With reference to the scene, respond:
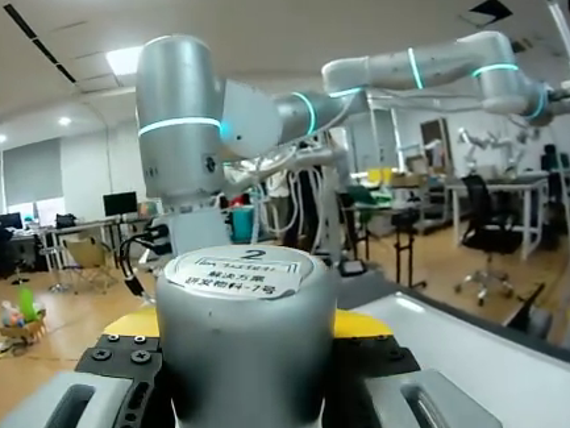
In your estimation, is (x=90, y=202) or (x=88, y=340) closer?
(x=88, y=340)

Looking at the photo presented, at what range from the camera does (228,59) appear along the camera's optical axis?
3.092 meters

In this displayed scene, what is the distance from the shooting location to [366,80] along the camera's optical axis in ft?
1.918

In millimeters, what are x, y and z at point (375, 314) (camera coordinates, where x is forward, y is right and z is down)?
(508, 182, 198)

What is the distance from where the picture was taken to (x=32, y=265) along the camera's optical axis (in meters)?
3.282

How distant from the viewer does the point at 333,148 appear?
2.008m

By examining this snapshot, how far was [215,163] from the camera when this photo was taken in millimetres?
290

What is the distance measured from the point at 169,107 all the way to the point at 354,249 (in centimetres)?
261.5

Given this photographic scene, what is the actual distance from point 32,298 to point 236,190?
2096 mm

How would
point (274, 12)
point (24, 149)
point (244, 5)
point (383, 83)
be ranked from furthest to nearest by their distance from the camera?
point (24, 149) > point (274, 12) > point (244, 5) > point (383, 83)

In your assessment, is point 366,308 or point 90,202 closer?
point 366,308

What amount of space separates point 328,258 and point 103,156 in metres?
4.171

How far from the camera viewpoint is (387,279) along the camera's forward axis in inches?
26.31

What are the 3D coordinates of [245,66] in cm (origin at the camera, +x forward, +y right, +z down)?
(339.2, -50.2, -200.4)

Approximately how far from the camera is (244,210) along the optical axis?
1480 mm

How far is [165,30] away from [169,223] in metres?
2.715

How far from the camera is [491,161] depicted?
304.6 cm

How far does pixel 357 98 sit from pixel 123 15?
90.41 inches

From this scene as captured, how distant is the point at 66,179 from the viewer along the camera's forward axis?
3.794m

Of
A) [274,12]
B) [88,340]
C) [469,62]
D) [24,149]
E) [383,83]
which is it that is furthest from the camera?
[24,149]

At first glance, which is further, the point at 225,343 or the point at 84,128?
the point at 84,128

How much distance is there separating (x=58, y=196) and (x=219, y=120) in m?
5.187

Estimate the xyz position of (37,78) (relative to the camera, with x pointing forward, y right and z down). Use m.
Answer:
(1.916, -2.757, -1.493)
